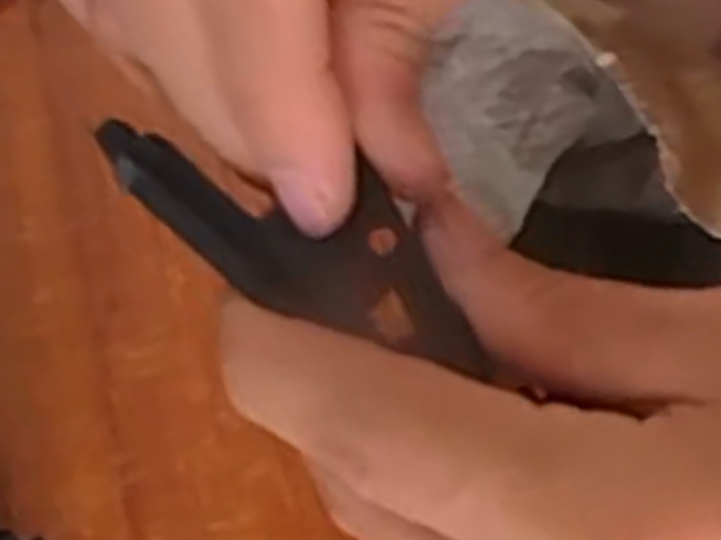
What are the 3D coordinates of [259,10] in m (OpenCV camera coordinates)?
(-0.013, -0.033, 0.170)

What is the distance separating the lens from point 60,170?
0.287 m

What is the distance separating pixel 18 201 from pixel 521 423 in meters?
0.160

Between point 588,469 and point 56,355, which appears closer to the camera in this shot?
point 588,469

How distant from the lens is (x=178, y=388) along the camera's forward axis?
0.271 meters

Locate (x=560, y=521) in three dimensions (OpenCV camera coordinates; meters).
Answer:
(0.022, 0.028, 0.145)

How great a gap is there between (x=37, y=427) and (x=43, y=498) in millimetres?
14

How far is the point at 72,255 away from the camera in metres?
0.281

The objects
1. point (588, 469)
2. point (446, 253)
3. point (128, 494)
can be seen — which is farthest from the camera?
point (128, 494)

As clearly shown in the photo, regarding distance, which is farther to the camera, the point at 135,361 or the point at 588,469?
the point at 135,361

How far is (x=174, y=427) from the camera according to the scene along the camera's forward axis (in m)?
0.269

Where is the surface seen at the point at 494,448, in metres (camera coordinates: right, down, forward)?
(0.016, 0.021, 0.155)

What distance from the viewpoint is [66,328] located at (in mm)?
276

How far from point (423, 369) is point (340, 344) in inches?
0.50

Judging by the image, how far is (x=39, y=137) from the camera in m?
0.289

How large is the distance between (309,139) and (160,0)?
0.087 feet

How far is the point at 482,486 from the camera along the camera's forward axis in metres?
0.153

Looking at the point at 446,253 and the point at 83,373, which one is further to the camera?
the point at 83,373

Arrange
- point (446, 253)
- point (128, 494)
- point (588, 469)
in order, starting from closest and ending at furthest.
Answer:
point (588, 469) → point (446, 253) → point (128, 494)

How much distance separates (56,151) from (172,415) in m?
0.063

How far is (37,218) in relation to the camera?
11.16 inches

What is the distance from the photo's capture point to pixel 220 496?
0.866 ft
